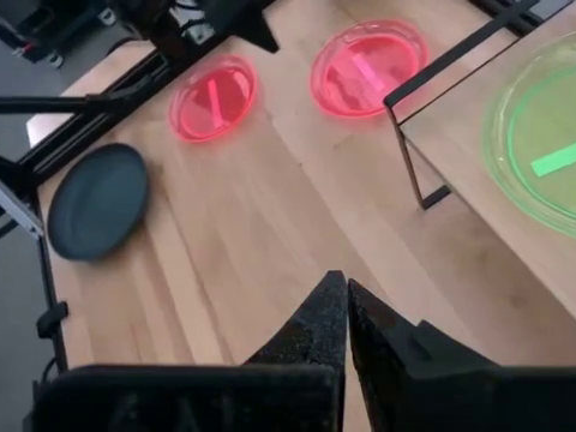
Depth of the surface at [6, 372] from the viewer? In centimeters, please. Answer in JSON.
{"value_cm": 174.7}
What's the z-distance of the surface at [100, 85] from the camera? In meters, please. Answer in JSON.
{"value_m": 0.737}
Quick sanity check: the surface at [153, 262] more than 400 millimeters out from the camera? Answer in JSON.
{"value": true}
